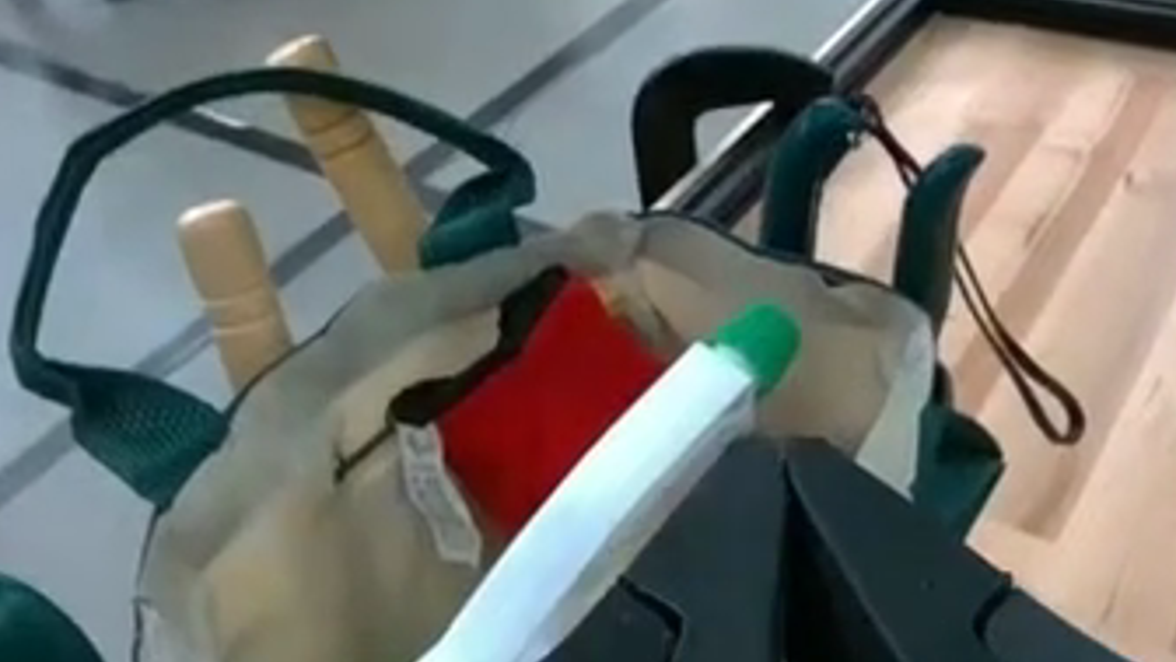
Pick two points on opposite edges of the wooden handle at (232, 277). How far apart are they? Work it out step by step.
Real size ≈ 3.9 cm
Edge pixels: (206, 204), (265, 368)
Size in pixels = √((265 - 206)² + (368 - 204)²) = 174 px
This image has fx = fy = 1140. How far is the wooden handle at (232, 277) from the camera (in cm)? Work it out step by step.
Depth = focal length × real size / size in pixels = 1140 × 3.9 / 174 = 25.6 cm
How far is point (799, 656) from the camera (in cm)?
8.9
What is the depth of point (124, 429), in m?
0.219
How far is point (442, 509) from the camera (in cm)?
27.5
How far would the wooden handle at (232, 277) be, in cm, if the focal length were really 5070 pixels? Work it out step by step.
Depth = focal length × real size / size in pixels = 5070 × 3.9 / 174 = 113.6 cm
